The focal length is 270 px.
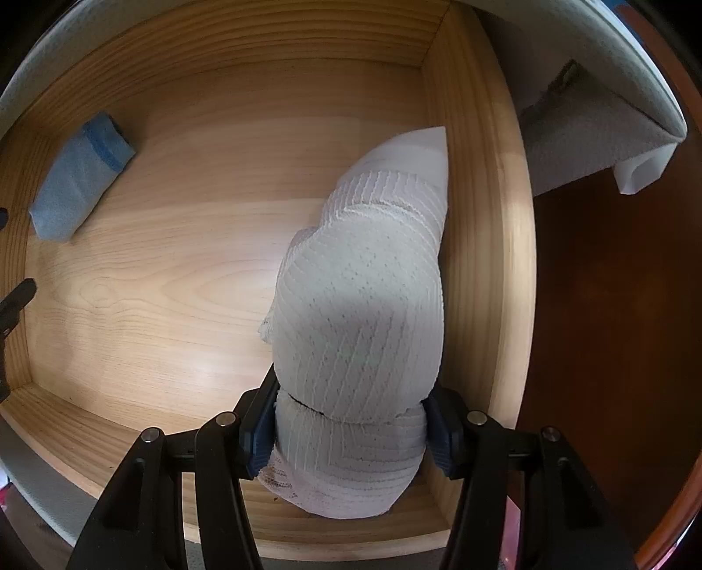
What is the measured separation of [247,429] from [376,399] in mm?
41

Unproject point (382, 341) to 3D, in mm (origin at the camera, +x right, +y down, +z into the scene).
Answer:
(9, 12, 75)

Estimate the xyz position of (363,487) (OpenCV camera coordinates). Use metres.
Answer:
(0.005, 0.067, 0.079)

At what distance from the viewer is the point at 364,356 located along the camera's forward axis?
75 millimetres

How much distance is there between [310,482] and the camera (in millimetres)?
81

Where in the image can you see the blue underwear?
(77, 184)

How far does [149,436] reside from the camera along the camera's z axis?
61mm

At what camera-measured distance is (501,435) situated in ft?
0.218

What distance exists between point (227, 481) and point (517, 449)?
0.084m

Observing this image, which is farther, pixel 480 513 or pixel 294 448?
pixel 294 448

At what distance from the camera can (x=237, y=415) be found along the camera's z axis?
78 millimetres

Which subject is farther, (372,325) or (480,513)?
(372,325)

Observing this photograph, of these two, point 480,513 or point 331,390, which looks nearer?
point 480,513

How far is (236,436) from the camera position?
7.2 centimetres

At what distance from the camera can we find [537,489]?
4.7 cm

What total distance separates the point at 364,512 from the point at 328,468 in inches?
1.35

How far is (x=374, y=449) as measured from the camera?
0.078 meters

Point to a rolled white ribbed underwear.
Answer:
(360,316)

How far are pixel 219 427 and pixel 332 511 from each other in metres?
0.058
